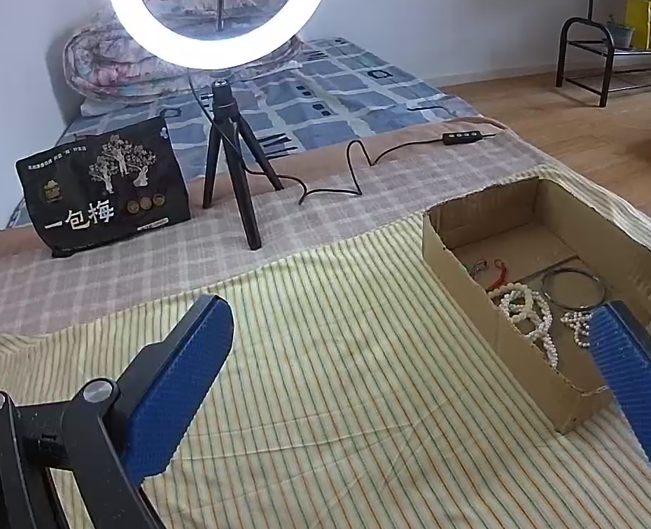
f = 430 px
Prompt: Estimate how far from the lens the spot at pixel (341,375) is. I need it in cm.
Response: Roughly 36.7 centimeters.

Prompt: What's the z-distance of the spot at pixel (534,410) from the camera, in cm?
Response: Roughly 30.8 centimeters.

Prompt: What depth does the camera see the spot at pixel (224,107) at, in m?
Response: Roughly 0.485 meters.

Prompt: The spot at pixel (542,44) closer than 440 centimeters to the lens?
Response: Yes.

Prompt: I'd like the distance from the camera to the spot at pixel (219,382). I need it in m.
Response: Roughly 0.372 meters.

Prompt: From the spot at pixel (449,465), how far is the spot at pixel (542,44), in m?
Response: Roughly 2.278 meters.

